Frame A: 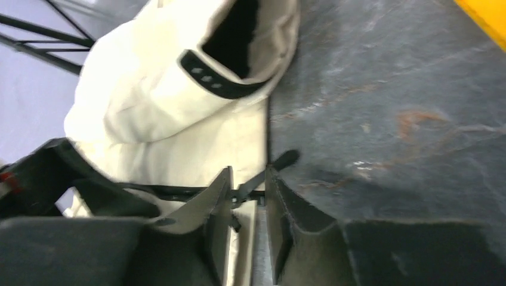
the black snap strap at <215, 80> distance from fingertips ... 6 cm
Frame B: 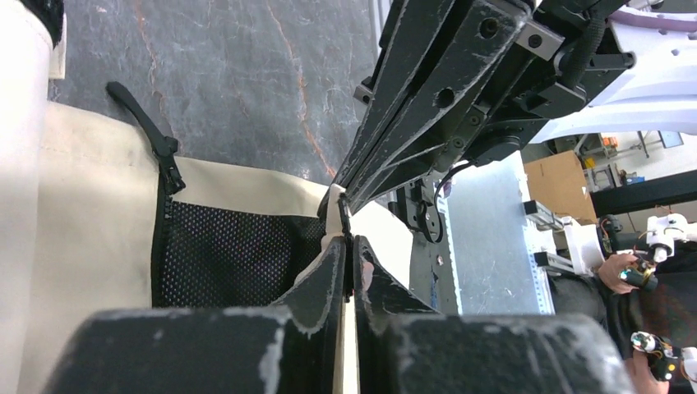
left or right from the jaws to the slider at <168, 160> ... left
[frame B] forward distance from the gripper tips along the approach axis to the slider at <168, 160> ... 6 cm
